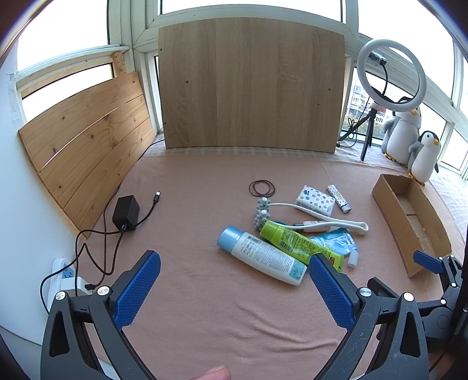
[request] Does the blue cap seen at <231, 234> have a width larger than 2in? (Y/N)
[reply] N
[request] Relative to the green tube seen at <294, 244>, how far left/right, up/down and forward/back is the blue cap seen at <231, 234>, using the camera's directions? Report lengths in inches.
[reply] 4.0in to the left, 0.7in up, 0.4in forward
